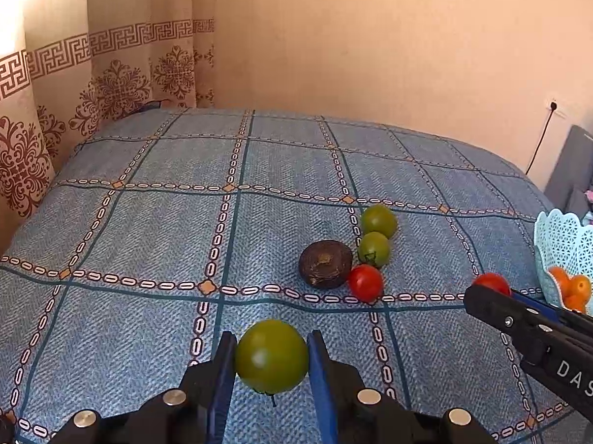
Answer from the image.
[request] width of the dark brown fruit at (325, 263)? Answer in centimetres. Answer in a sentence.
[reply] The dark brown fruit at (325, 263) has a width of 3.9 centimetres.
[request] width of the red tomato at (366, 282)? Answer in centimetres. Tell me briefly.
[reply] The red tomato at (366, 282) has a width of 2.9 centimetres.
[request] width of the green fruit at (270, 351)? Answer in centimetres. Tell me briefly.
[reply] The green fruit at (270, 351) has a width of 2.8 centimetres.
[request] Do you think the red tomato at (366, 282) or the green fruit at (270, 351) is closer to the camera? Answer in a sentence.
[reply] Comparing the red tomato at (366, 282) and the green fruit at (270, 351), the smaller distance from the camera belongs to the green fruit.
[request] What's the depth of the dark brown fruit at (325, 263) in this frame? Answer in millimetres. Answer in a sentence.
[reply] From the lens, the dark brown fruit at (325, 263) is about 221 millimetres away.
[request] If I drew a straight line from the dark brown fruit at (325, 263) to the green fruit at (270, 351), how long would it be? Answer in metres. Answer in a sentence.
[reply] A straight line from the dark brown fruit at (325, 263) to the green fruit at (270, 351) would be 0.125 metres long.
